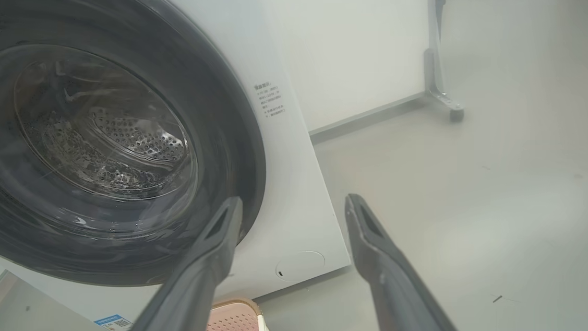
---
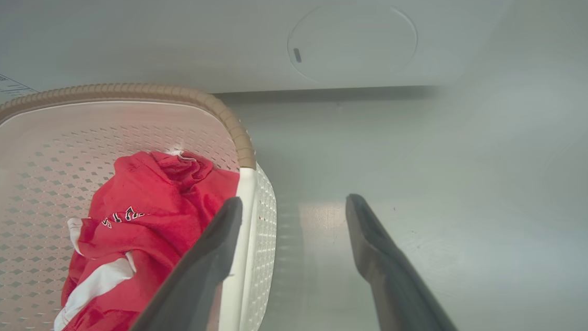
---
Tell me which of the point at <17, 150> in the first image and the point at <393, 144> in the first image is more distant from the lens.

The point at <393, 144> in the first image

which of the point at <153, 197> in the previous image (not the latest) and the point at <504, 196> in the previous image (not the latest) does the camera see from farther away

The point at <504, 196> in the previous image (not the latest)

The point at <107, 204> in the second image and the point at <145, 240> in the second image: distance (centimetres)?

7.2 centimetres

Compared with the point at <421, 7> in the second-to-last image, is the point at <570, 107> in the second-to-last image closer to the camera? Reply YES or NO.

YES

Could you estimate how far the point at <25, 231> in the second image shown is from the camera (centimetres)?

22.2 centimetres

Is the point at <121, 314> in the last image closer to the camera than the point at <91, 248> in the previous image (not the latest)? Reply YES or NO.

YES

